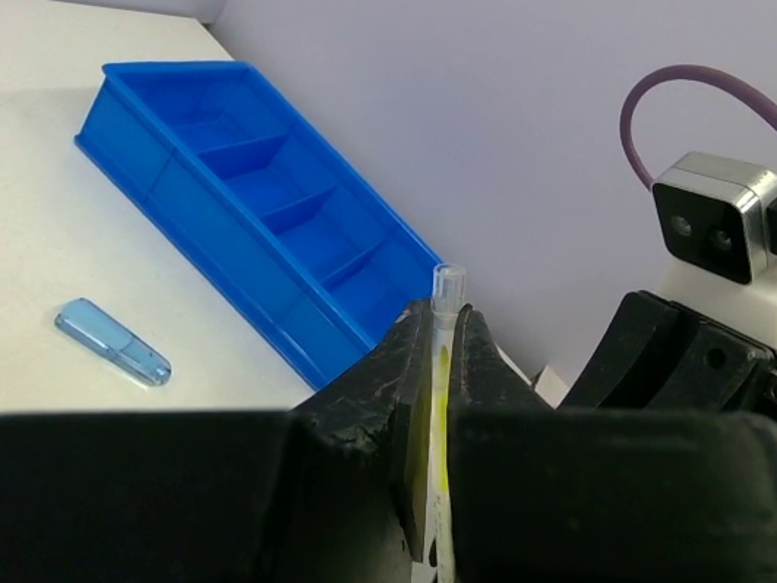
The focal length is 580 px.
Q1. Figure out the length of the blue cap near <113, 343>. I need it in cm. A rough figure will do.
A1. 9 cm

